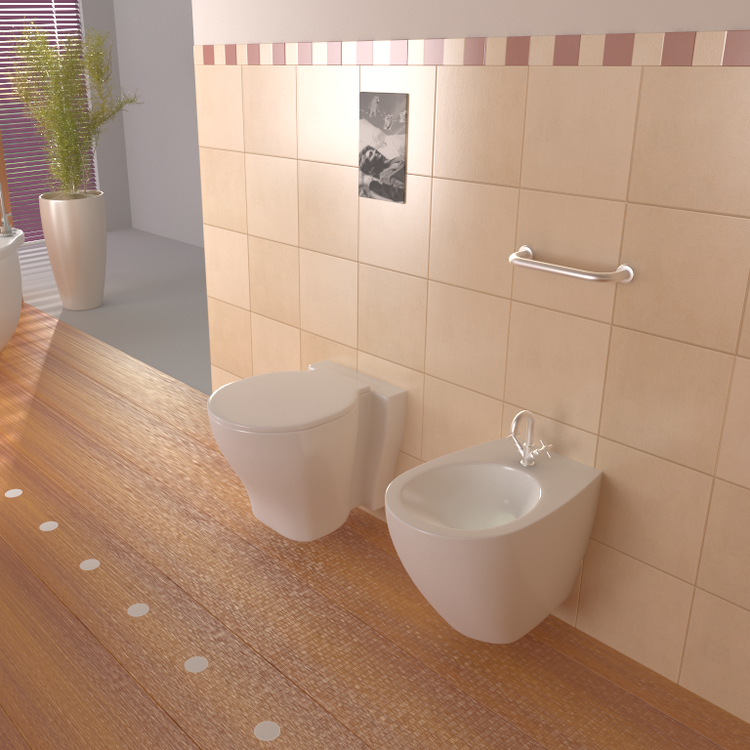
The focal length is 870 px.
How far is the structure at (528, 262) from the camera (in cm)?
190.8
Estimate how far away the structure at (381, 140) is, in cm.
230.4
